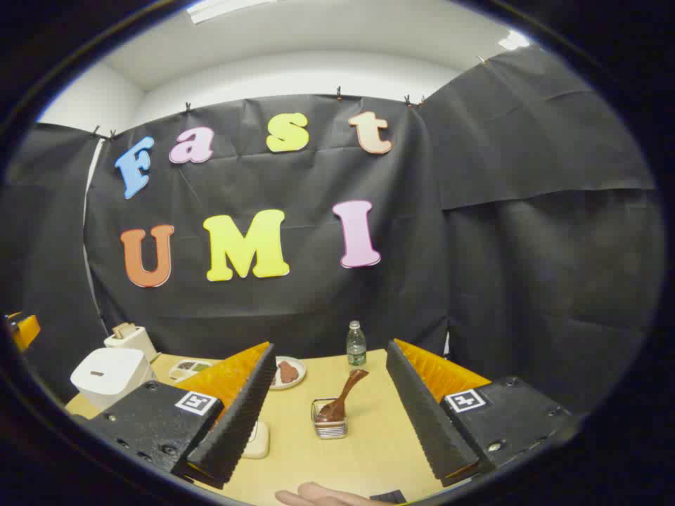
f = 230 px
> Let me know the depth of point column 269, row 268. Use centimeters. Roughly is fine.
90 cm.
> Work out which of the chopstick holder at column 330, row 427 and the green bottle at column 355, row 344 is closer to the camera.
The chopstick holder.
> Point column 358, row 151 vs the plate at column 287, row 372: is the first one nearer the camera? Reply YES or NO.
NO.
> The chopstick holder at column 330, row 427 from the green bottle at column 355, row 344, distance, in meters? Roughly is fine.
0.32 m.
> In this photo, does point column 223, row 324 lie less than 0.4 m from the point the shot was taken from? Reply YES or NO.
NO.
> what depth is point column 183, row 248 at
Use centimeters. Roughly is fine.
81 cm.
